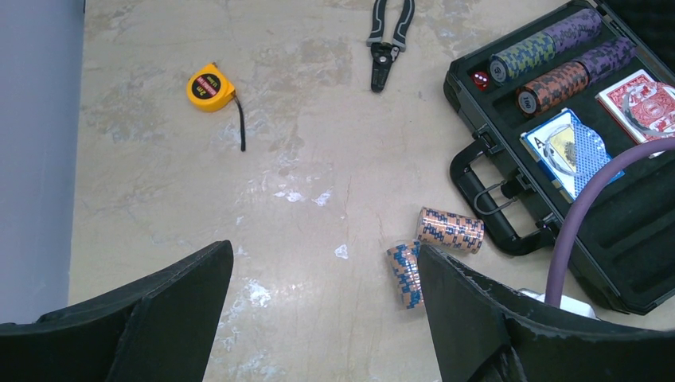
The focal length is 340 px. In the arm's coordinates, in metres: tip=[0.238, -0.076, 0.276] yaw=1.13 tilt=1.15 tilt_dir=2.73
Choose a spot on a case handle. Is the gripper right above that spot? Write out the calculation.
Case handle: pixel (485, 208)
Spot straight below the gripper: (347, 283)
Offset right in the image ~ 0.162 m
Offset up in the image ~ 0.083 m
Image right, in the arm's axes = (cos(yaw), sin(yaw)) = (cos(1.13), sin(1.13)) = (0.427, 0.904)
Image up, in the arm's axes = (-sin(yaw), cos(yaw)) = (-0.904, 0.427)
Move = offset right * image right + offset up * image up = 0.162 * (0.427, 0.904) + 0.083 * (-0.904, 0.427) = (-0.006, 0.182) m
Goal = tip + move = (0.238, -0.076) + (-0.006, 0.182) = (0.232, 0.106) m
Distance to move = sqrt((-0.006)**2 + 0.182**2) = 0.182 m
Lined up (within 0.02 m)? 0.182 >= 0.02, so no
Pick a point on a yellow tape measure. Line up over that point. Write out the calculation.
Yellow tape measure: pixel (211, 86)
Spot straight below the gripper: (347, 283)
Offset right in the image ~ -0.182 m
Offset up in the image ~ 0.255 m
Image right, in the arm's axes = (cos(yaw), sin(yaw)) = (cos(1.13), sin(1.13)) = (0.427, 0.904)
Image up, in the arm's axes = (-sin(yaw), cos(yaw)) = (-0.904, 0.427)
Move = offset right * image right + offset up * image up = -0.182 * (0.427, 0.904) + 0.255 * (-0.904, 0.427) = (-0.308, -0.056) m
Goal = tip + move = (0.238, -0.076) + (-0.308, -0.056) = (-0.070, -0.132) m
Distance to move = sqrt((-0.308)**2 + (-0.056)**2) = 0.313 m
Already lined up (within 0.02 m)? 0.313 >= 0.02, so no
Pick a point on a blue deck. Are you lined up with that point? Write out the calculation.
Blue deck: pixel (567, 150)
Spot straight below the gripper: (347, 283)
Offset right in the image ~ 0.238 m
Offset up in the image ~ 0.135 m
Image right, in the arm's axes = (cos(yaw), sin(yaw)) = (cos(1.13), sin(1.13)) = (0.427, 0.904)
Image up, in the arm's axes = (-sin(yaw), cos(yaw)) = (-0.904, 0.427)
Move = offset right * image right + offset up * image up = 0.238 * (0.427, 0.904) + 0.135 * (-0.904, 0.427) = (-0.020, 0.273) m
Goal = tip + move = (0.238, -0.076) + (-0.020, 0.273) = (0.218, 0.197) m
Distance to move = sqrt((-0.020)**2 + 0.273**2) = 0.274 m
Lined up (within 0.02 m)? 0.274 >= 0.02, so no
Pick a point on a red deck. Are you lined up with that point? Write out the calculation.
Red deck: pixel (646, 102)
Spot straight below the gripper: (347, 283)
Offset right in the image ~ 0.337 m
Offset up in the image ~ 0.192 m
Image right, in the arm's axes = (cos(yaw), sin(yaw)) = (cos(1.13), sin(1.13)) = (0.427, 0.904)
Image up, in the arm's axes = (-sin(yaw), cos(yaw)) = (-0.904, 0.427)
Move = offset right * image right + offset up * image up = 0.337 * (0.427, 0.904) + 0.192 * (-0.904, 0.427) = (-0.030, 0.387) m
Goal = tip + move = (0.238, -0.076) + (-0.030, 0.387) = (0.208, 0.311) m
Distance to move = sqrt((-0.030)**2 + 0.387**2) = 0.388 m
Lined up (within 0.02 m)? 0.388 >= 0.02, so no
